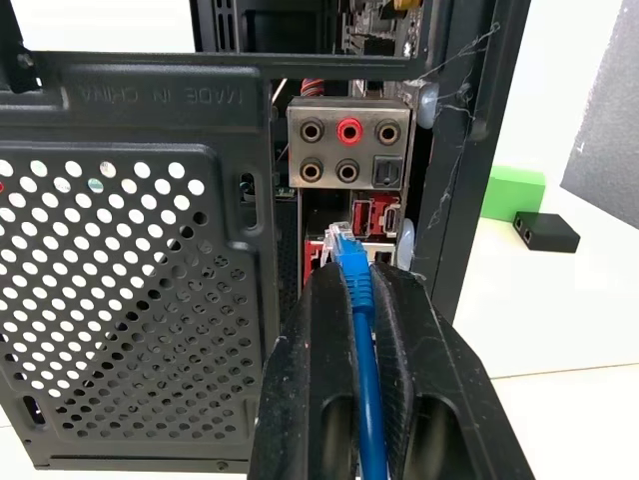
(1) Report the point-to-point distance between the tall black metal computer tower at pixel (129, 300) and the spot at pixel (197, 329).
Solution: 2.7 cm
(2) Nearer to camera: the tall black metal computer tower at pixel (129, 300), or the spot at pixel (231, 172)?
Solution: the spot at pixel (231, 172)
(3) Would the spot at pixel (179, 221) be farther from the viewpoint than the spot at pixel (197, 329)? (Y/N)
Solution: N
(4) is the spot at pixel (500, 109) closer than 8 cm to the camera
(Y/N)
Solution: N
